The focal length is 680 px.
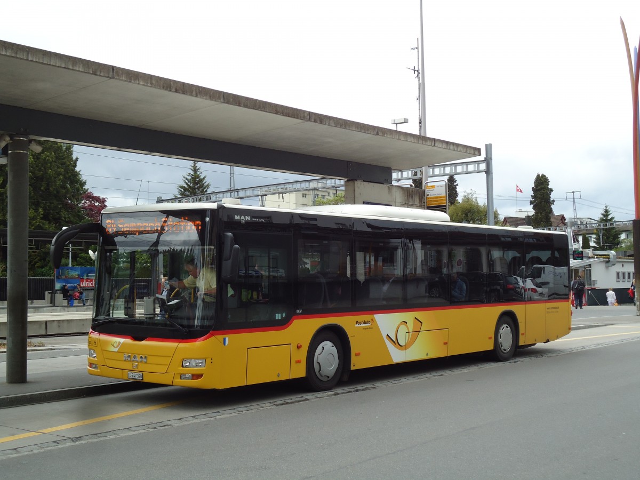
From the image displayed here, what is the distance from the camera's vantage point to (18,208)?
10719 mm

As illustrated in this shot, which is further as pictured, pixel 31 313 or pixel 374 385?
pixel 31 313

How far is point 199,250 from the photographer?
9266 millimetres

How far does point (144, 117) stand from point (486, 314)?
784cm

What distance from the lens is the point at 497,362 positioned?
14.7 meters

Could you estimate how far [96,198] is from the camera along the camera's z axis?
6362 centimetres

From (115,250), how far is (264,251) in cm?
218

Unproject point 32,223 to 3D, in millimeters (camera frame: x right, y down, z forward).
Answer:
(-22733, -1327, 53750)

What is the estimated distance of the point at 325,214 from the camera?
432 inches

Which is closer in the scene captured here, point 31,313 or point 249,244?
point 249,244

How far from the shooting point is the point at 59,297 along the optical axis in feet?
129

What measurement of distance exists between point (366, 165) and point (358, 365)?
285 inches

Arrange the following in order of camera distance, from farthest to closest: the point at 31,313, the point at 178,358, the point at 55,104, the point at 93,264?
1. the point at 93,264
2. the point at 31,313
3. the point at 55,104
4. the point at 178,358

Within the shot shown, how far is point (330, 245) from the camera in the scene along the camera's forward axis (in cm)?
1089

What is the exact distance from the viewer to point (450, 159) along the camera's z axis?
57.5ft

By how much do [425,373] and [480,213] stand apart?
5866cm

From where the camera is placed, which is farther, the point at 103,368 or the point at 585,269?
the point at 585,269

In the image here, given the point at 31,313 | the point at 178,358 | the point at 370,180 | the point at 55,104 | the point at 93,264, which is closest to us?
the point at 178,358

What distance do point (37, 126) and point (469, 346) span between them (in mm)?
8941

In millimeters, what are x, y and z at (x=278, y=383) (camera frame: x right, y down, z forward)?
(-714, 2484, 11758)

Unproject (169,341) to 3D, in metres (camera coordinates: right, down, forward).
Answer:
(-2.02, 1.36, 9.13)

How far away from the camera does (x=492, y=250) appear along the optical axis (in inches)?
565

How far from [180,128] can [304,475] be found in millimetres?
8216
